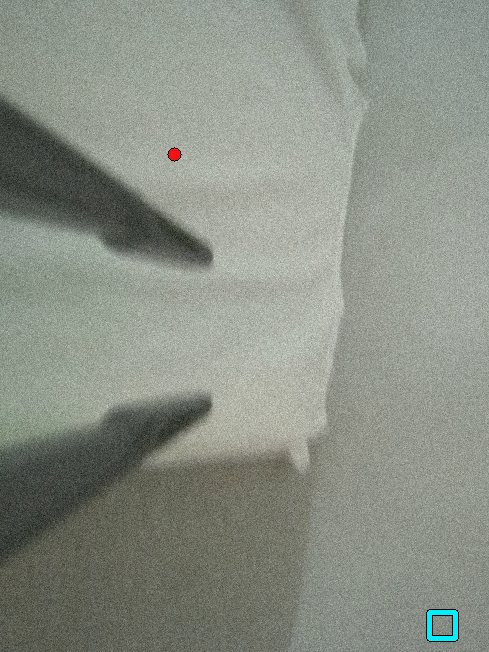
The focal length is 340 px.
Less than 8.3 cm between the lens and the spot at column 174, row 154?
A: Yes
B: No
B: No
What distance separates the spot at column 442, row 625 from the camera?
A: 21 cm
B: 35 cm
B: 35 cm
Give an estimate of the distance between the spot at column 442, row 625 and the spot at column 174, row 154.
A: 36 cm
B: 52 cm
B: 52 cm
